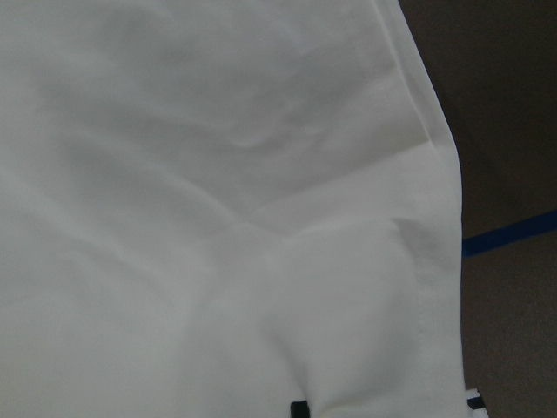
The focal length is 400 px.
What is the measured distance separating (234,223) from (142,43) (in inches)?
4.92

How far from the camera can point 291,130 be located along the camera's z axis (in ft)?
0.787

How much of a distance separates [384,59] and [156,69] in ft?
0.448

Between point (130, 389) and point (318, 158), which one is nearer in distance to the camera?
point (318, 158)

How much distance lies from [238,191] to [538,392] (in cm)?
20.9

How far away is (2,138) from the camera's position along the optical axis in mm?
272

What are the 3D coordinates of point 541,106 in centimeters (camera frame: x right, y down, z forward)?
(14.0, -5.4, 21.4)

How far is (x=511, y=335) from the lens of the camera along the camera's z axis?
0.745 ft

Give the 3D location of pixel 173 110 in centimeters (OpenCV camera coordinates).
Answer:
(-6.5, -6.0, 24.8)

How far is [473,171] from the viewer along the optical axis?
22.2 centimetres

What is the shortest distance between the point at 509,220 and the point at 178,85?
0.206 meters

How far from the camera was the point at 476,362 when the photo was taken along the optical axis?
231 mm

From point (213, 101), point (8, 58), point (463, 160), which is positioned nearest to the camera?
point (463, 160)

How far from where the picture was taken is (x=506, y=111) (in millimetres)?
217

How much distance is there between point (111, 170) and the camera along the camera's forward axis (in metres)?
0.264

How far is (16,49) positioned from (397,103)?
9.67 inches

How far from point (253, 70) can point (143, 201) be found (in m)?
0.110

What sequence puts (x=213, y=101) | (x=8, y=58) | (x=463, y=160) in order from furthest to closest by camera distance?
(x=8, y=58) > (x=213, y=101) > (x=463, y=160)

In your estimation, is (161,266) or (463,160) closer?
(463,160)

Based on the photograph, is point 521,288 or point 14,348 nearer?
point 521,288

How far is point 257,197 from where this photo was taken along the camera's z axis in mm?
253

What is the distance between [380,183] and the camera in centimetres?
23.8

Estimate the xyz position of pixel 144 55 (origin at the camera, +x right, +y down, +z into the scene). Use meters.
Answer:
(-0.083, -0.094, 0.248)
